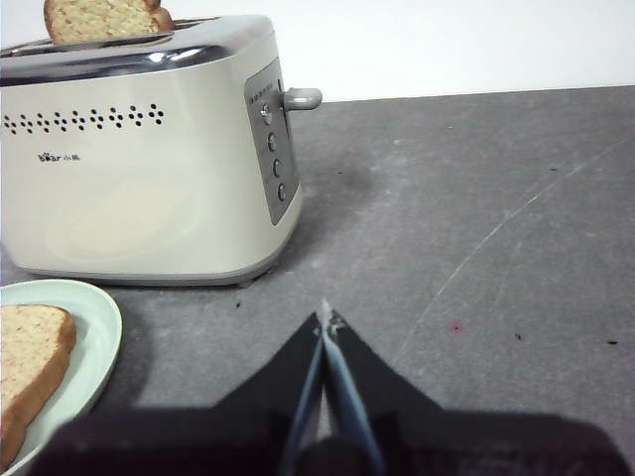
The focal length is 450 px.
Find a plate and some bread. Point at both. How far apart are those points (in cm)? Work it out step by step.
Plate: pixel (93, 309), depth ~ 33.5 cm
Bread: pixel (73, 20), depth ~ 35.8 cm
Gap across the image ~ 22.9 cm
Depth gap = 35.8 - 33.5 = 2.3 cm
Distance = sqrt(gap across the image**2 + depth gap**2) = sqrt(22.9**2 + 2.3**2) = 23.0 cm
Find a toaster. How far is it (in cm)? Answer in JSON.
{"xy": [151, 169], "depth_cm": 29.7}
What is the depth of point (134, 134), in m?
0.284
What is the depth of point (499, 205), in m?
0.421
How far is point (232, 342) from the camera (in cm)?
30.9
